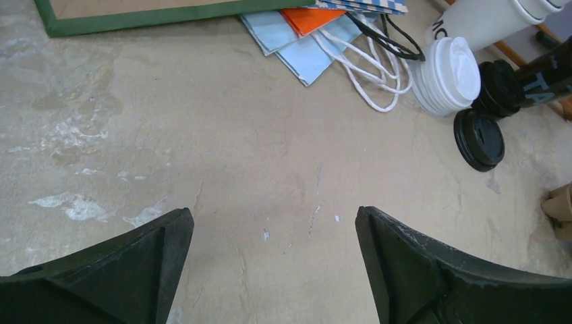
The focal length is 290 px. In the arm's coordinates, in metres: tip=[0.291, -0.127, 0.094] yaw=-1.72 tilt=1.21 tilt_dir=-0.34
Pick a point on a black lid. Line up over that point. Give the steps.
Black lid: at (479, 140)
Spot straight below the gripper: (231, 230)
Offset right in the image ≈ 0.313 m
Offset up in the image ≈ 0.128 m
Image right, in the arm's axes = (cos(yaw), sin(yaw)) = (cos(-1.72), sin(-1.72)) = (-0.149, -0.989)
Image up, in the arm's axes = (-sin(yaw), cos(yaw)) = (0.989, -0.149)
Move = offset right * image right + offset up * image up = 0.313 * (-0.149, -0.989) + 0.128 * (0.989, -0.149) = (0.080, -0.329) m
New position = tip + move = (0.291, -0.127) + (0.080, -0.329) = (0.371, -0.456) m
Distance to move = sqrt(0.080^2 + (-0.329)^2) = 0.339 m
Lined up before moving (within 0.02 m)? 0.339 >= 0.02, so no
